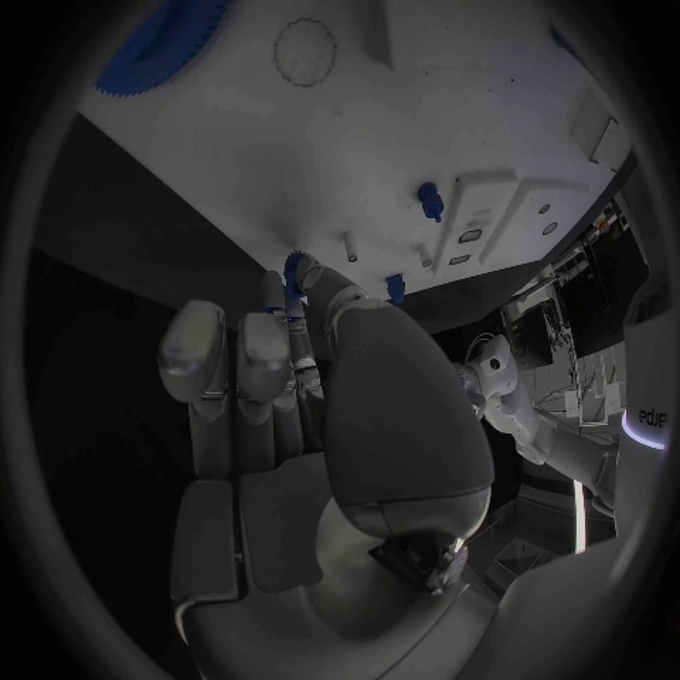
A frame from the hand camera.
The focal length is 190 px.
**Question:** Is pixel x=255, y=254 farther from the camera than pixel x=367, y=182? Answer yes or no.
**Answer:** yes

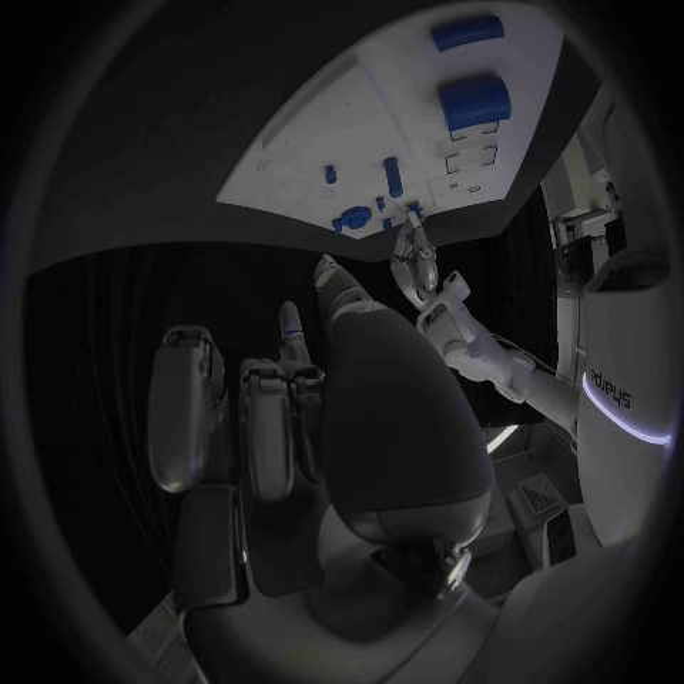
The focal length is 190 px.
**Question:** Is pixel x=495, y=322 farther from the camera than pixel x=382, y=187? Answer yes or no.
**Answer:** yes

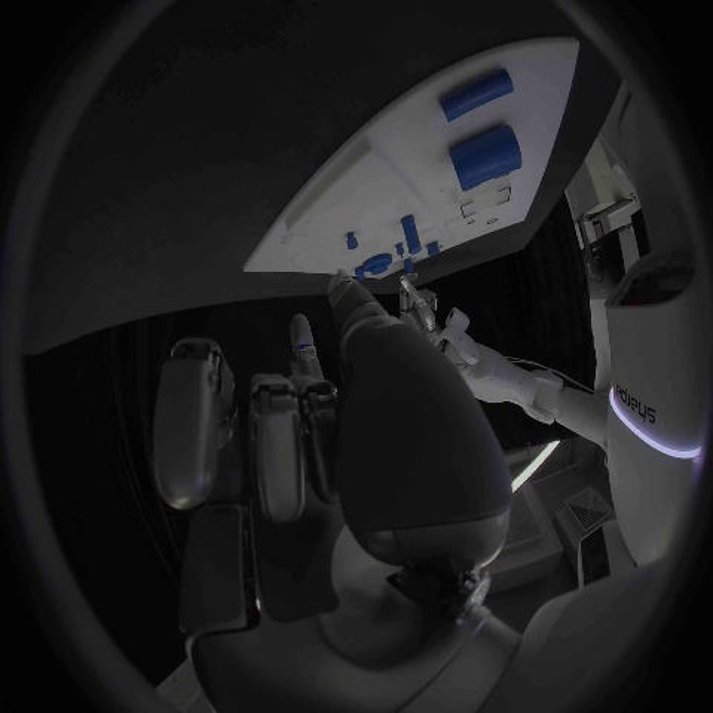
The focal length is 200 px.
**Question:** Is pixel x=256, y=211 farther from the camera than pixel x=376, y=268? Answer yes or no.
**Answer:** no

